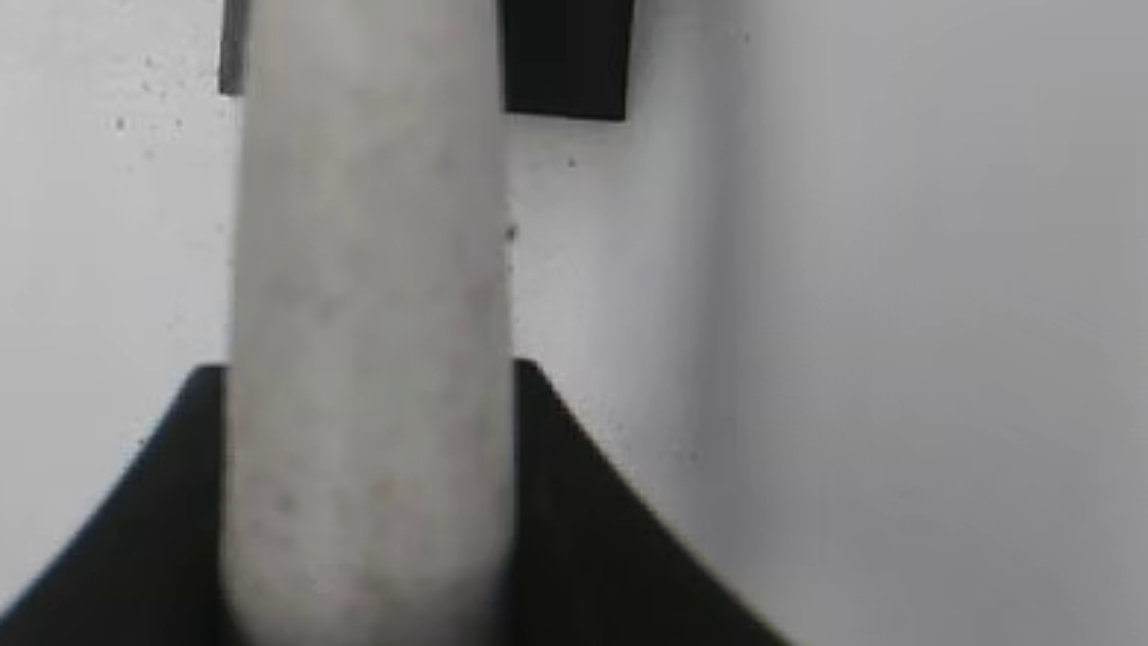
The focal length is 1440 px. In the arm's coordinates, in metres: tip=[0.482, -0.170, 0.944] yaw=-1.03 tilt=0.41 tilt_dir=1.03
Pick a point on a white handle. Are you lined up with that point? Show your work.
White handle: at (365, 233)
Spot straight below the gripper: (370, 476)
Offset right in the picture ≈ 0.007 m
Offset up in the picture ≈ 0.025 m
Picture right, in the arm's axes = (cos(yaw), sin(yaw)) = (cos(-1.03), sin(-1.03)) = (0.515, -0.857)
Picture up, in the arm's axes = (-sin(yaw), cos(yaw)) = (0.857, 0.515)
Move = offset right * picture right + offset up * picture up = 0.007 * (0.515, -0.857) + 0.025 * (0.857, 0.515) = (0.025, 0.007) m
Target = tip + move = (0.482, -0.170) + (0.025, 0.007) = (0.507, -0.163) m
Distance to move = sqrt(0.025^2 + 0.007^2) = 0.026 m
Lined up (within 0.02 m)? 0.026 >= 0.02, so no
